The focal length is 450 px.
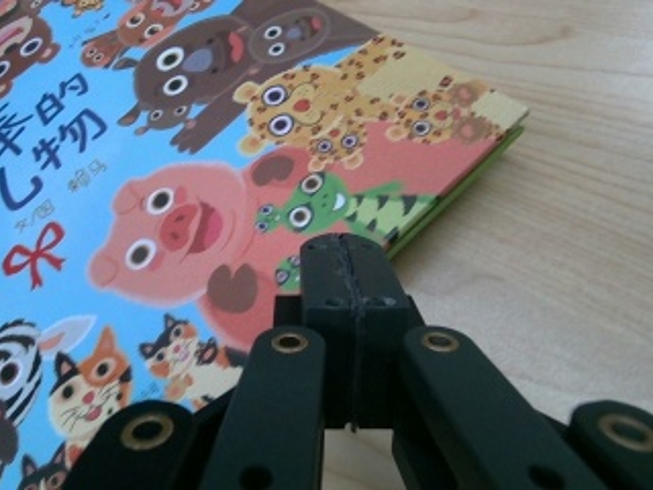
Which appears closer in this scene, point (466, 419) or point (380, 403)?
point (466, 419)

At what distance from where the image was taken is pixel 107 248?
131 millimetres

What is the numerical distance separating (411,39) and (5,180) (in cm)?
16.2

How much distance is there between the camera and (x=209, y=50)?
164mm

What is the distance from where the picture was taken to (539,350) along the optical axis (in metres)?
0.11

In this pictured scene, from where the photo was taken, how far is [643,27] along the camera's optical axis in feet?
0.50

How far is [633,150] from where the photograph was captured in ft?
0.44

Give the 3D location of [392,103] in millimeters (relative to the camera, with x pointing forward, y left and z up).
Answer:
(133, -20, 42)

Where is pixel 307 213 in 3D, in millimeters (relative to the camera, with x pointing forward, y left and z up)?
(122, 6, 9)

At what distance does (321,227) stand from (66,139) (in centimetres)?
11.1

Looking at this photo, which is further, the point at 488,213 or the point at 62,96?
the point at 62,96

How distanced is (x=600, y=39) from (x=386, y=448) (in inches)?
5.84

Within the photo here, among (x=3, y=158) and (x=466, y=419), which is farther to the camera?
(x=3, y=158)

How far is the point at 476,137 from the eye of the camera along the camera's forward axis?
0.398ft

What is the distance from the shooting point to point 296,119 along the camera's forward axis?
0.455ft

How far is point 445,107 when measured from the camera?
128 mm

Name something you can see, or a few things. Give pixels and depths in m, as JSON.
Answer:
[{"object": "cover", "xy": [74, 154], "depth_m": 0.154}]

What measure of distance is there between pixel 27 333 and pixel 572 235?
0.16 m
